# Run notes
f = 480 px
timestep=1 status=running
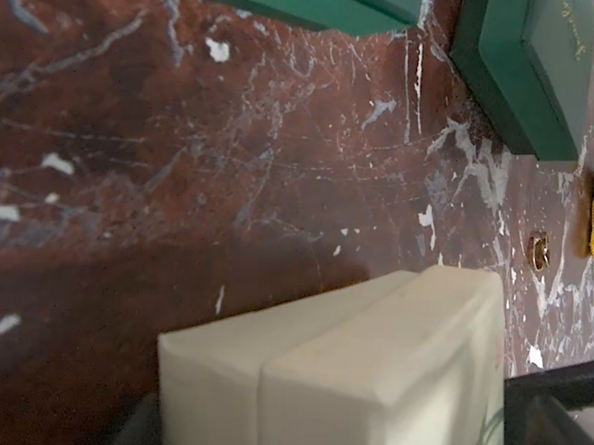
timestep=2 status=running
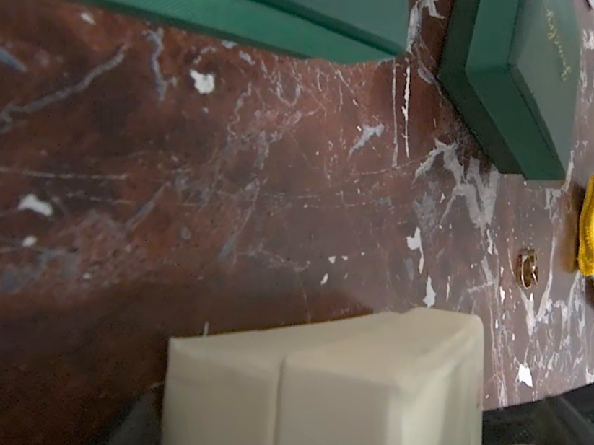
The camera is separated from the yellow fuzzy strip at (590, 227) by 14.7 inches.
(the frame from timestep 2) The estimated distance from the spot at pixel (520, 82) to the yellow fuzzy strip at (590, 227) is 10.2 inches.
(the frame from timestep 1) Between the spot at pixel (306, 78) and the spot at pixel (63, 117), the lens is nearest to the spot at pixel (63, 117).
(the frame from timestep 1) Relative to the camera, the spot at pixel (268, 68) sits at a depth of 4.9 inches.
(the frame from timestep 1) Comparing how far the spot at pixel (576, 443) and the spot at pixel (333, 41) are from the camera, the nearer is the spot at pixel (576, 443).
